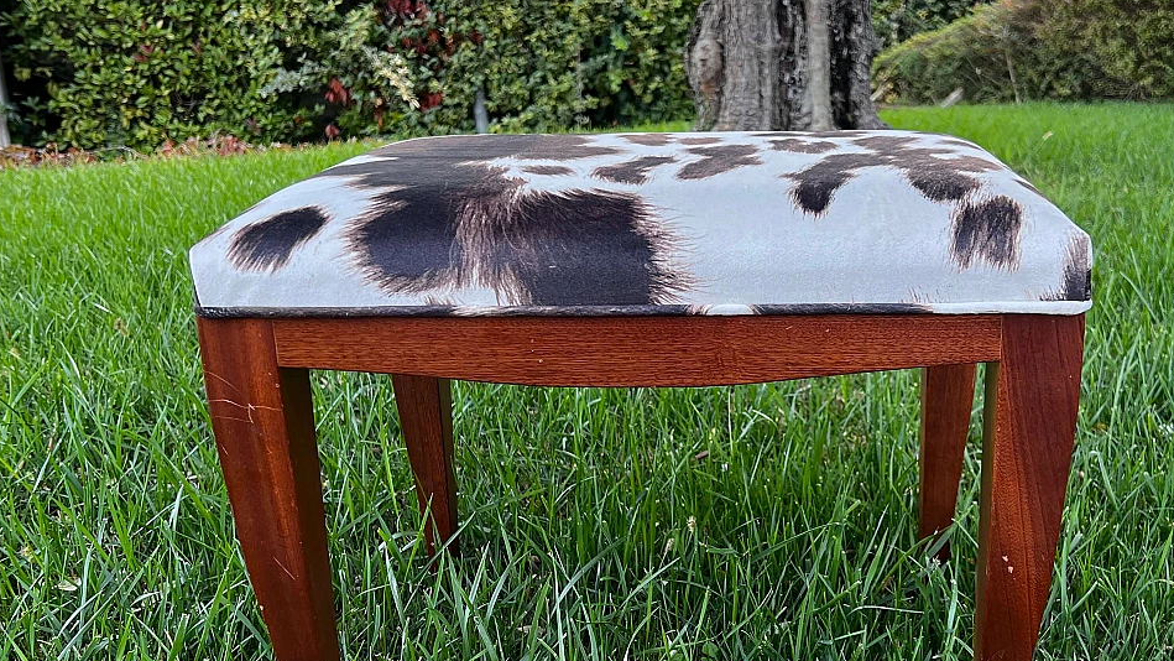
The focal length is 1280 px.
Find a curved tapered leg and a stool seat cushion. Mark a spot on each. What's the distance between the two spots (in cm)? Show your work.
Curved tapered leg: pixel (1018, 521), depth ≈ 74.4 cm
Stool seat cushion: pixel (653, 233), depth ≈ 73.3 cm
Difference in the image plane ≈ 26.9 cm
Depth difference = 74.4 − 73.3 = 1.1 cm
Total distance = √(difference in the image plane² + depth difference²) = √(26.9² + 1.1²) = 26.9 cm
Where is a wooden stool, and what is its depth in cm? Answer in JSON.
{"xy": [646, 322], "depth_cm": 73.7}
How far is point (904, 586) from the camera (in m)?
0.940
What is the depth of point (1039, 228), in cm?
72.5
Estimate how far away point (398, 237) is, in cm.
73.4
